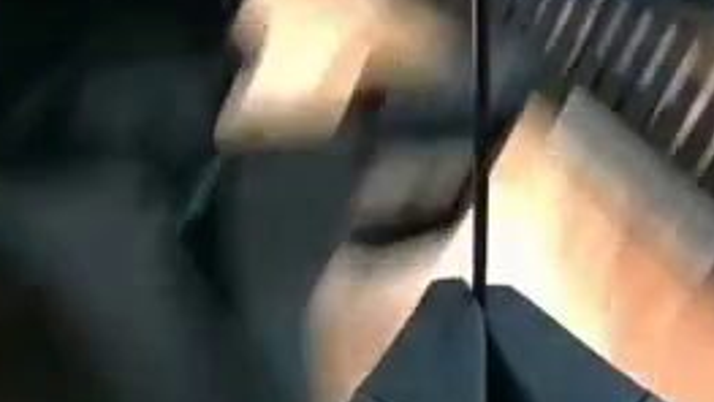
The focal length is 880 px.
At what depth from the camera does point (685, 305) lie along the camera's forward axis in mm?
284

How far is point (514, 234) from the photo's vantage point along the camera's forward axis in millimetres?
291

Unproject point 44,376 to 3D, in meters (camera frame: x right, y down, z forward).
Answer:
(-0.063, 0.036, 0.184)

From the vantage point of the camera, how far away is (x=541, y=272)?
27.6cm

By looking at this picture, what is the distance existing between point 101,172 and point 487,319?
10.2 cm

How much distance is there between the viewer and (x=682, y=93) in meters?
0.31

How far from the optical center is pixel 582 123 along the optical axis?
0.34m

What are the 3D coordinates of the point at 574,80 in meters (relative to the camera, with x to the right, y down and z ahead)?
(0.087, -0.048, 0.346)

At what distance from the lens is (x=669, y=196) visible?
31.3 centimetres

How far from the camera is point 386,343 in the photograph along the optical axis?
9.03 inches

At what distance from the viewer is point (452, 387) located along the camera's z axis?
0.08 metres

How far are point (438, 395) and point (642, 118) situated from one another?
272 mm

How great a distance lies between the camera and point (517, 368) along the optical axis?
8.1cm

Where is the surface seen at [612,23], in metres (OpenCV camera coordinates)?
(0.100, -0.070, 0.338)
